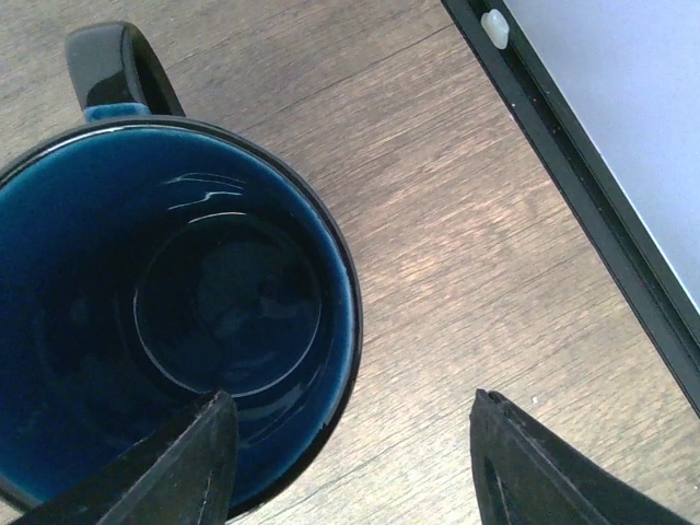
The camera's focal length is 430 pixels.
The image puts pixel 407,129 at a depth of 18.1 cm.
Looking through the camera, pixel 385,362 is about 17.7 cm away.
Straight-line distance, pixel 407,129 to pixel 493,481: 14.0 cm.
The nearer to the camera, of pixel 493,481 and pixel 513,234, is pixel 493,481.
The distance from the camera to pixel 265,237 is 16.7 cm.
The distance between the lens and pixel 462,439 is 17.7 cm.
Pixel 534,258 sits 18.2 cm from the camera.
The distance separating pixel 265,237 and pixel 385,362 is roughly 7.1 cm.
